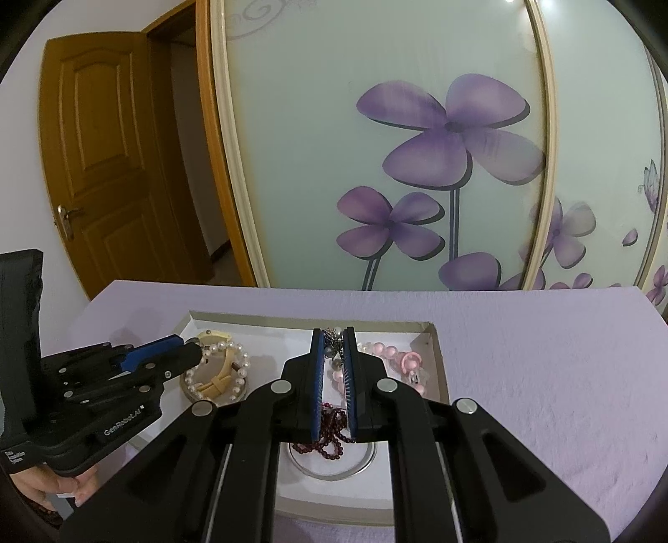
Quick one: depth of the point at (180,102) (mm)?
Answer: 1378 mm
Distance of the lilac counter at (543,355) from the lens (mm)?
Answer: 199 mm
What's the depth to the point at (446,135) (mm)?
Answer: 484 mm
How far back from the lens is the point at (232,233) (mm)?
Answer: 694 mm
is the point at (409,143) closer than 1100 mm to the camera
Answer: yes
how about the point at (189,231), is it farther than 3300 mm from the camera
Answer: no
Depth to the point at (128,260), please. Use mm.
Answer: 1110 mm
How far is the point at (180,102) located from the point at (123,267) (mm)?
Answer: 1294 mm
